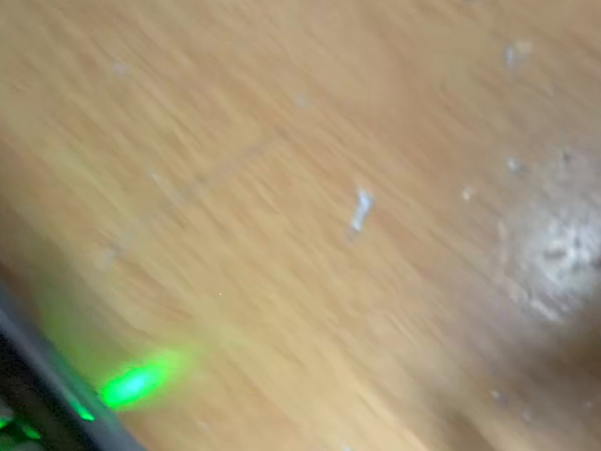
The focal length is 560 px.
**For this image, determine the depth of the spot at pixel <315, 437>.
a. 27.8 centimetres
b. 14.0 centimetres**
b

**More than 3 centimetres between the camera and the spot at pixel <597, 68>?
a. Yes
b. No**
a

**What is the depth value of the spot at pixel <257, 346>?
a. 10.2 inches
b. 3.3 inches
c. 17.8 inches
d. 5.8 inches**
d

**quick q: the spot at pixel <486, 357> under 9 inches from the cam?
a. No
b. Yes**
b

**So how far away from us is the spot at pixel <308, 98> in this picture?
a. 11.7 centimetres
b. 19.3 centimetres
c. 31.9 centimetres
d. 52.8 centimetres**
a

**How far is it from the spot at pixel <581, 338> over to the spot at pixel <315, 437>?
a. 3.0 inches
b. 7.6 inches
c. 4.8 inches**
a

